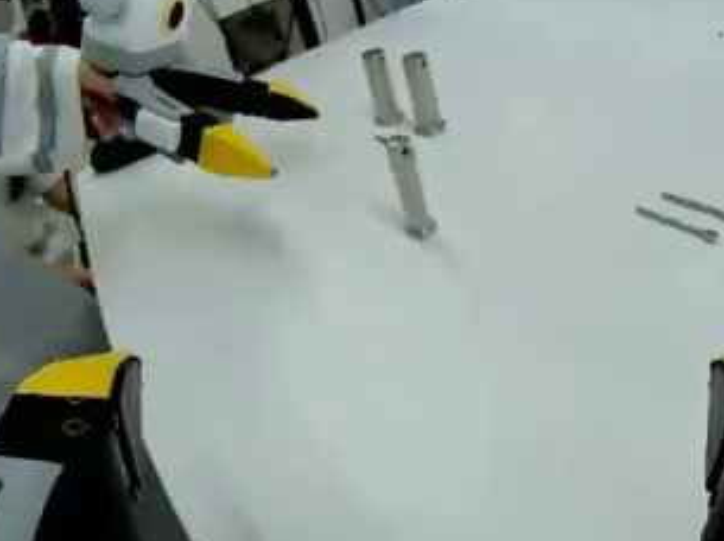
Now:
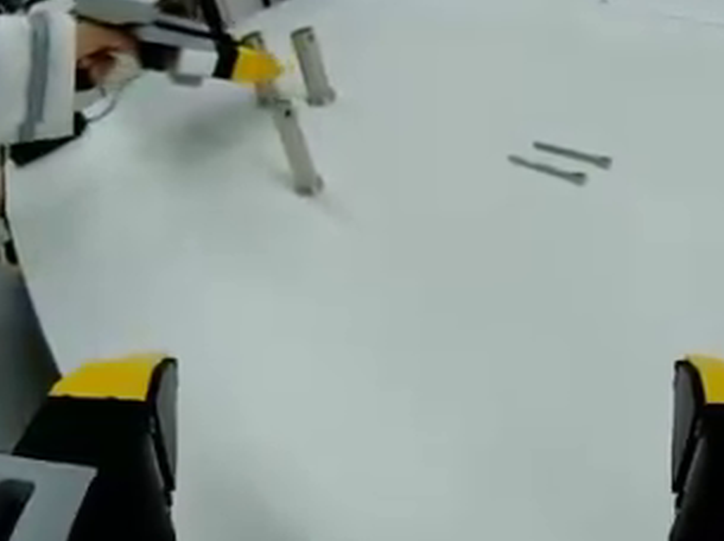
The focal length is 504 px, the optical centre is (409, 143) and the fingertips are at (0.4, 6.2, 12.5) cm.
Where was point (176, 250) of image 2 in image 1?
[272, 287]
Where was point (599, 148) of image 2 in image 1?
out of view
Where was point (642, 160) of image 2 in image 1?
out of view
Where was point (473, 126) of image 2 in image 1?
[590, 168]
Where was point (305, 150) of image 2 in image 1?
[418, 188]
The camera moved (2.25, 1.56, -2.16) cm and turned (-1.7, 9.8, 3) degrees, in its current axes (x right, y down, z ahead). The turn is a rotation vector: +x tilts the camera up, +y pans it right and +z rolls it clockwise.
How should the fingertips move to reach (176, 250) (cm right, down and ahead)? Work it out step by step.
Match in image 1: (272, 287)
Lens distortion: large, but it mostly cancels out here
Without the rotation = (272, 287) rotated by (1.7, -9.8, -3) degrees = (184, 289)
Parallax in y = 289 − 250 = 39 px
Pixels from centre = 289 − 143 = 146 px
Depth = (focal length × move down − pixels from centre × move ahead) ÷ parallax = (504 × 1.56 − 146 × (-2.16)) ÷ 39 = (786.24 − (-315.36)) ÷ 39 = 1101.6 ÷ 39 = 28.2 cm
Right of the camera ≈ -14.3 cm
Down from the camera ≈ 6.6 cm
From the fingertips = (right, down, depth) − fingertips = (-14.3, 6.6, 28.2) − (0.4, 6.2, 12.5) = (-14.7, 0.4, 15.7) cm
Between the fingers? no
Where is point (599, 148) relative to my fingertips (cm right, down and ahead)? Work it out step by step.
Match in image 1: out of view, so can't triangulate
Depth ≈ 30.3 cm
Right of the camera ≈ 12.0 cm
Down from the camera ≈ 0.3 cm
From the fingertips = (right, down, depth) − fingertips = (12.0, 0.3, 30.3) − (0.4, 6.2, 12.5) = (11.6, -5.9, 17.8) cm
Between the fingers? no
